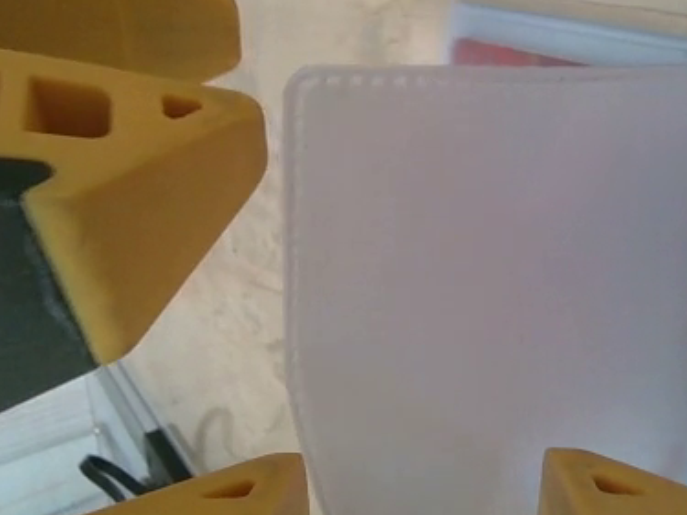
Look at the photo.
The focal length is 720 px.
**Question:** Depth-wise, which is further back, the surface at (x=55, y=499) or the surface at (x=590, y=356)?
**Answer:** the surface at (x=55, y=499)

